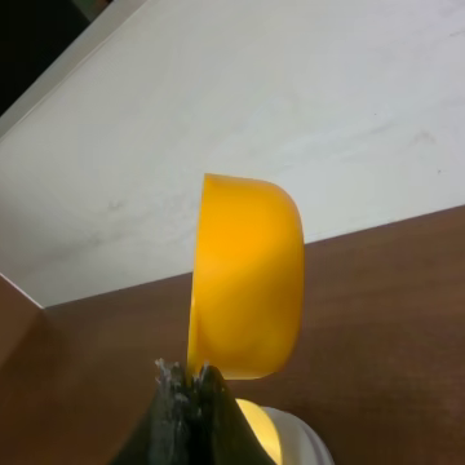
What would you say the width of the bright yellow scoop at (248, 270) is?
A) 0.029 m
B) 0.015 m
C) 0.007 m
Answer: A
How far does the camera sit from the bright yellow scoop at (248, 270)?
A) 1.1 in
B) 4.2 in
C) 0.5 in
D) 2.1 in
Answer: B
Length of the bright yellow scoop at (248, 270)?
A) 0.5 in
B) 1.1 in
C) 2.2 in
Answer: C
